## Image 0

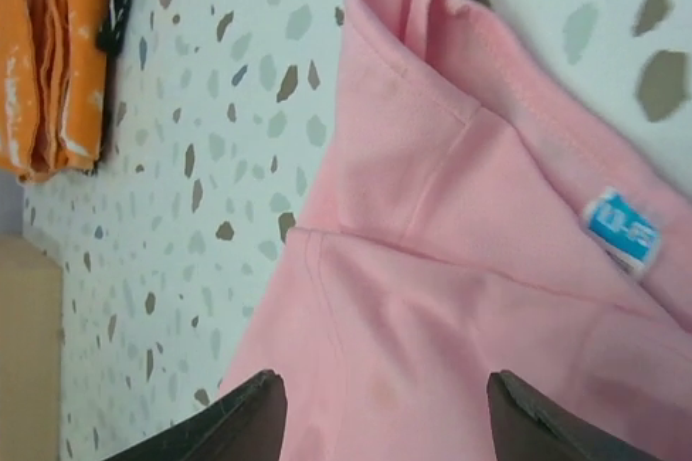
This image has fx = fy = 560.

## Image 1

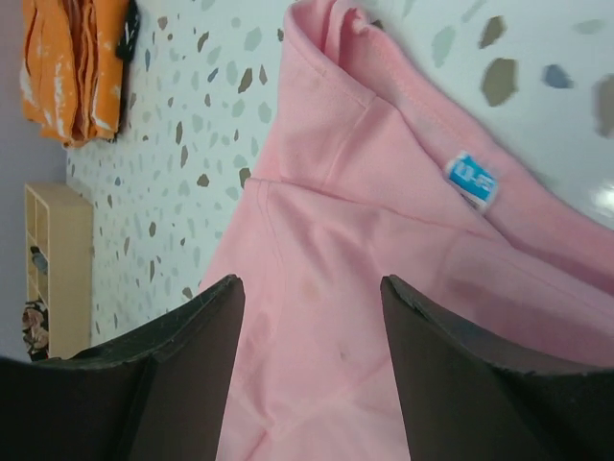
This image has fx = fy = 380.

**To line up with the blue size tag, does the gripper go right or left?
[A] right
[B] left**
A

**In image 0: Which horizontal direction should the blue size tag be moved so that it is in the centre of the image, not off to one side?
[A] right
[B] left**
B

